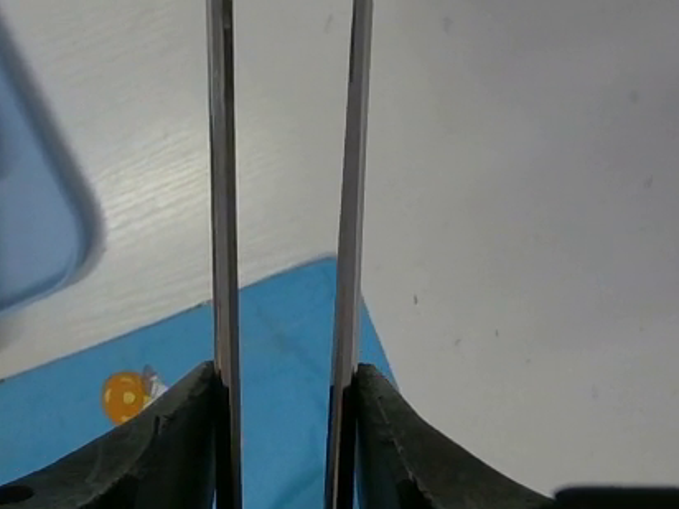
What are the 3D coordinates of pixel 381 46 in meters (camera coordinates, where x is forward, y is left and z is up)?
(0.305, -0.019, 0.095)

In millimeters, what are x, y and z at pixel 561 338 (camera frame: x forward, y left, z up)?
(327, -111, -42)

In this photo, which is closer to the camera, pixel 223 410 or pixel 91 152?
pixel 223 410

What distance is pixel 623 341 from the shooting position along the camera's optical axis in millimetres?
325

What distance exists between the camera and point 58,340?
353mm

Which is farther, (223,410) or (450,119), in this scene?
(450,119)

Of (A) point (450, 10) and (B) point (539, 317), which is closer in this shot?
(A) point (450, 10)

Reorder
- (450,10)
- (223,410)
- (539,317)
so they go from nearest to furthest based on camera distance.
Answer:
(223,410) → (450,10) → (539,317)

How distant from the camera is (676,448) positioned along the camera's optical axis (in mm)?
335

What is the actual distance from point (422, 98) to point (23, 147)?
20.2cm

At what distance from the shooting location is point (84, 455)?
8.9 cm

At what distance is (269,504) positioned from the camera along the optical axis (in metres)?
0.363

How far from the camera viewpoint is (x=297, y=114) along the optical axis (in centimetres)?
31.5

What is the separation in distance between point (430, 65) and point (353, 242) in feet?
0.295

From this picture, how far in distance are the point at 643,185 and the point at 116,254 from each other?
26.3 centimetres

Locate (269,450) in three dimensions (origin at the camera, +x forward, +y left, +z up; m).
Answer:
(0.356, 0.039, -0.110)

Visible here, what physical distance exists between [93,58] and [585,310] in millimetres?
272

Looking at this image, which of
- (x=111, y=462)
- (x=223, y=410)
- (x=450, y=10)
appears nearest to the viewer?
(x=111, y=462)

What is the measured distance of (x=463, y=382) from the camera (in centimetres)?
33.7

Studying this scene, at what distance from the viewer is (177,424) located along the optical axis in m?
0.103

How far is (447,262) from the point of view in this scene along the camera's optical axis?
32.4 centimetres

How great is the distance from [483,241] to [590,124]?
71 millimetres

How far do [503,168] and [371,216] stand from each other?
0.217ft
